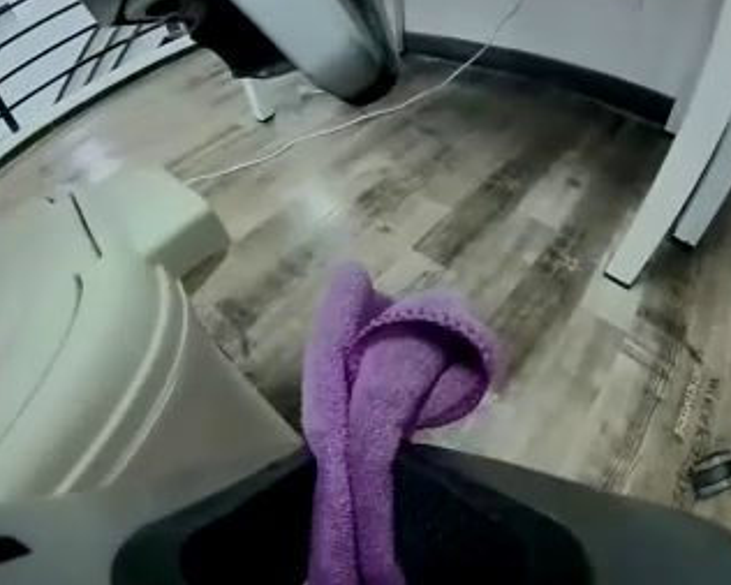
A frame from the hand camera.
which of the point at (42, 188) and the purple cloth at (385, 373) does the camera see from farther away the point at (42, 188)
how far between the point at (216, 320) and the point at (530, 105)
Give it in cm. 105.6 centimeters
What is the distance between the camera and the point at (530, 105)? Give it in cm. 94.3 centimeters
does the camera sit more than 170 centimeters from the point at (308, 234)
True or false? false
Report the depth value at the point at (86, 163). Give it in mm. 1138 millimeters
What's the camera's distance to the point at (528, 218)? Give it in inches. 26.0 inches
